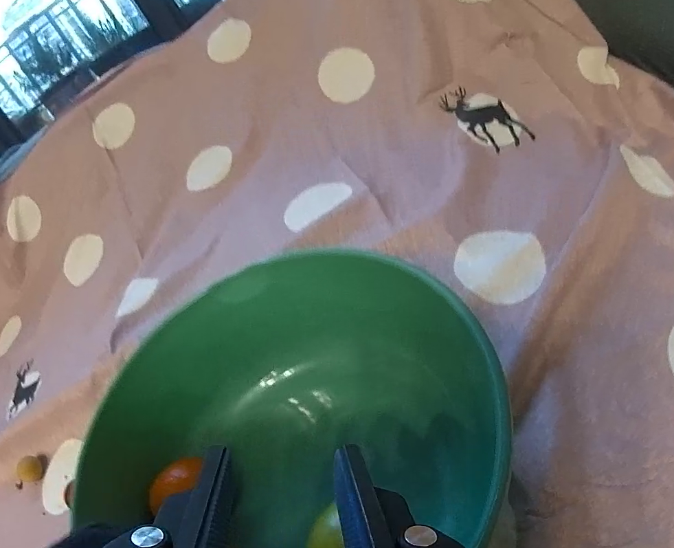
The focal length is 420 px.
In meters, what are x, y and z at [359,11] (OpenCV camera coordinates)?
(0.036, -0.316, 0.436)

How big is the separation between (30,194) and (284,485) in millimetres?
570

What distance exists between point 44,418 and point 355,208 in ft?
1.093

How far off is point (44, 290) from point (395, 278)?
1.721ft

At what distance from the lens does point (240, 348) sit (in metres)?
0.240

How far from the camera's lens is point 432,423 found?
0.637ft

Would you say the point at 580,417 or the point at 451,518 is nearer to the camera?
the point at 451,518

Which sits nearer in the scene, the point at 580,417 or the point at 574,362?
the point at 580,417

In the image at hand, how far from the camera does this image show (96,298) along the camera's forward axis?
0.429 meters

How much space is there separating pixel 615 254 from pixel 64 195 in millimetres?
632

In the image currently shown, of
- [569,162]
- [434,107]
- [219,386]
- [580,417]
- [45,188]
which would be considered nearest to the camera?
[580,417]

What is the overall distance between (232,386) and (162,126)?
1.346ft

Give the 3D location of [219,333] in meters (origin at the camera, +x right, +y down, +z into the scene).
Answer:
(-0.067, 0.033, 0.235)

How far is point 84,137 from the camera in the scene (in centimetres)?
50.5

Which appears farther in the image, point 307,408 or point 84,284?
point 84,284

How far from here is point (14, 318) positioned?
1.667ft

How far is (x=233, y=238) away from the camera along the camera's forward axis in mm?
402

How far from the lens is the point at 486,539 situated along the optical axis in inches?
3.83

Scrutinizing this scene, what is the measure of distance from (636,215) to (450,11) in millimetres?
294

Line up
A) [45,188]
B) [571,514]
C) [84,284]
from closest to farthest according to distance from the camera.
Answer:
[571,514] < [84,284] < [45,188]

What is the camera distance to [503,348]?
225 mm

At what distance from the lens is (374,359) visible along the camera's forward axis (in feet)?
0.755

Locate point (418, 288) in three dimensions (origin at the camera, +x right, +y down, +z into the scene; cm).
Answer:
(3.5, 0.6, 17.9)
